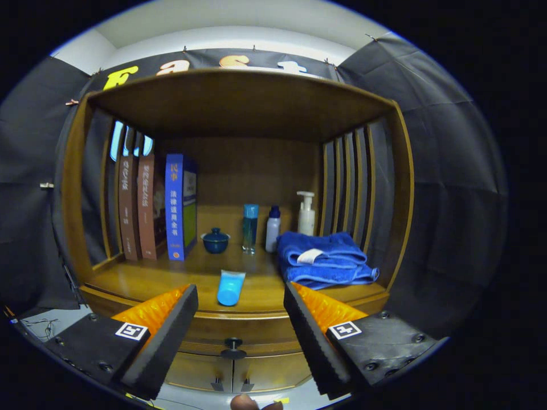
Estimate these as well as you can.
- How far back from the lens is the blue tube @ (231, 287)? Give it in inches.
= 9.4
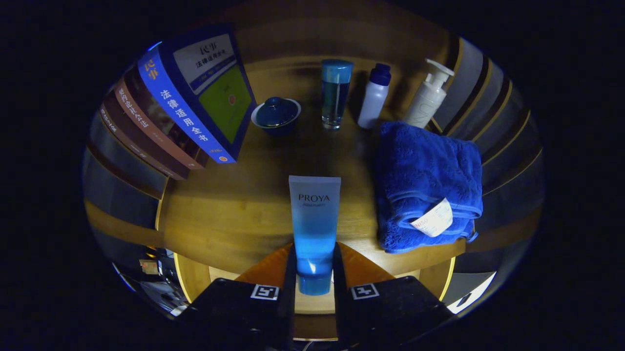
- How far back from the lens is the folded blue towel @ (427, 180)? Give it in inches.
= 5.7
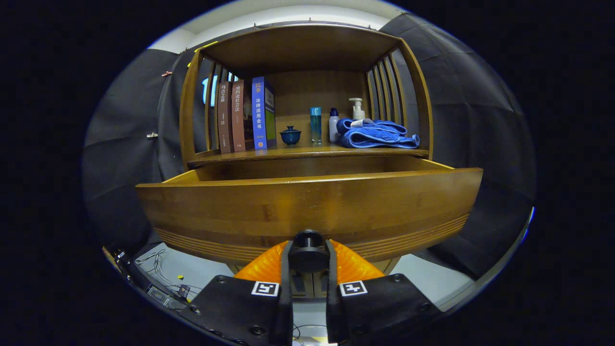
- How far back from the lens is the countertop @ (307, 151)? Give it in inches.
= 11.7
